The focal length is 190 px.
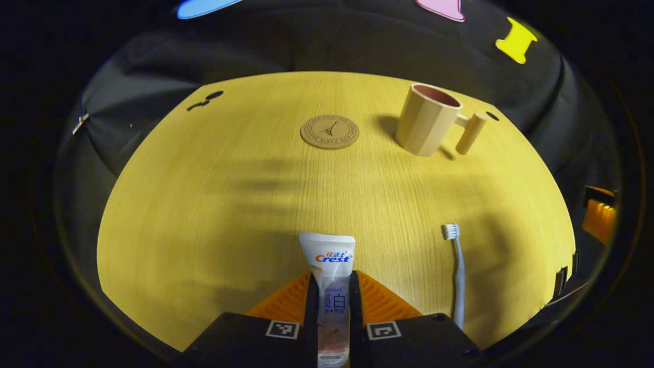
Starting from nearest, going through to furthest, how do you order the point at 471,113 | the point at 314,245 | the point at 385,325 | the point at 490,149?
the point at 385,325 → the point at 314,245 → the point at 490,149 → the point at 471,113

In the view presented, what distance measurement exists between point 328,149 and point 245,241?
0.180 m

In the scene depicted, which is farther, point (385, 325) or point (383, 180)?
point (383, 180)

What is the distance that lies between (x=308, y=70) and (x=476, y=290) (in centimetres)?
69.9

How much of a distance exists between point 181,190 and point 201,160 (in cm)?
6.5

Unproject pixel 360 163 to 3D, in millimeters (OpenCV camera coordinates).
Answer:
(46, -32, 257)

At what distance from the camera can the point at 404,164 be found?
26.1cm

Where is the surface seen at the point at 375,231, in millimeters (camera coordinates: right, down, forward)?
(53, 59, 196)

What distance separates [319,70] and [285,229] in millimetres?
544

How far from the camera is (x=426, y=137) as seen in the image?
0.781 feet

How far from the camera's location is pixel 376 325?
0.060 m

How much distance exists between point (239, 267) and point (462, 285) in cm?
25.1

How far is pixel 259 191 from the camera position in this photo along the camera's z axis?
0.222 meters

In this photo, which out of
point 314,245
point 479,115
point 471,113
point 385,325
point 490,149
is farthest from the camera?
point 471,113

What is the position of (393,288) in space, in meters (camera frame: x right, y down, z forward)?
(0.067, 0.120, 0.155)

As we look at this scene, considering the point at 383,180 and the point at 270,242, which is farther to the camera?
the point at 383,180

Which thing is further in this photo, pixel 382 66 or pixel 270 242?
pixel 382 66

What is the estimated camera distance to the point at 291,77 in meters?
0.473

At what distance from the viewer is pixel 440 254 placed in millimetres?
177

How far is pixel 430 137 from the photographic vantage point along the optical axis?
236 mm

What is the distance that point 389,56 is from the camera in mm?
403

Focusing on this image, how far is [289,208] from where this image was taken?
0.690ft
